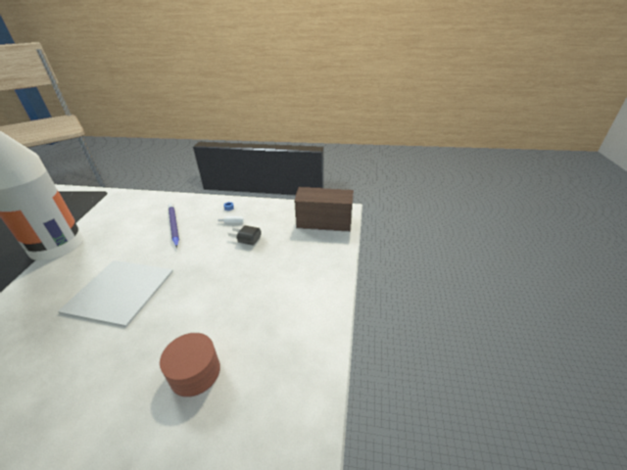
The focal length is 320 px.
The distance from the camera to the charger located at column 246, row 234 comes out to 448 mm.
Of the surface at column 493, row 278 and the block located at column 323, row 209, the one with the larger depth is the surface at column 493, row 278.
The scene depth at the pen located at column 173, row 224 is 485 mm.
